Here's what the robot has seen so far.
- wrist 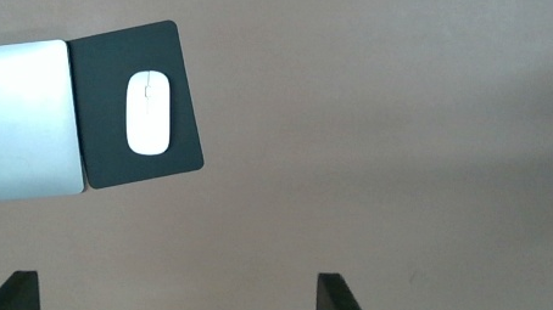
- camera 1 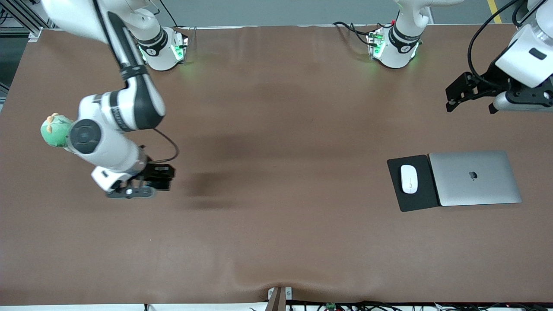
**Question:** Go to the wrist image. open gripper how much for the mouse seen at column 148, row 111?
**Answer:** 2.3 inches

